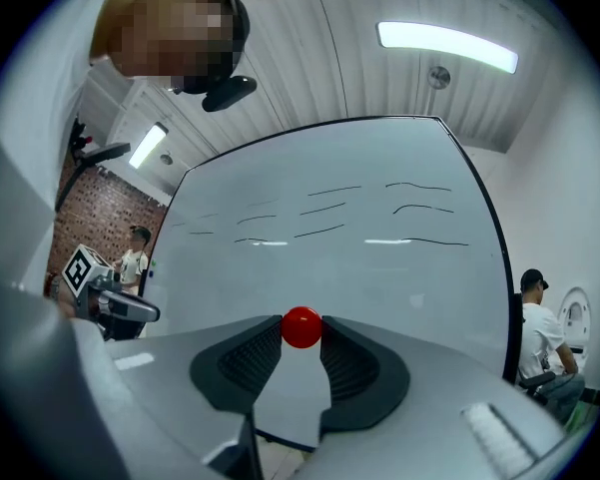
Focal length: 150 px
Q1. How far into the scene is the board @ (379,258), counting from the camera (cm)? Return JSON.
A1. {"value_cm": 24.4}

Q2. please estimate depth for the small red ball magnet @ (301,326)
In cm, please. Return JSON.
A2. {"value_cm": 9.8}

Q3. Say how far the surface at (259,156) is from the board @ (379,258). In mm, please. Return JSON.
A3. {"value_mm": 513}

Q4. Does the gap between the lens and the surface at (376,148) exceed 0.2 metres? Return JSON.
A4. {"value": true}

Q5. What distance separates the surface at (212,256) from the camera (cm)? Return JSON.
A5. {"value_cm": 38.2}

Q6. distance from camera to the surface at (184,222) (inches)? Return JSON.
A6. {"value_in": 20.3}

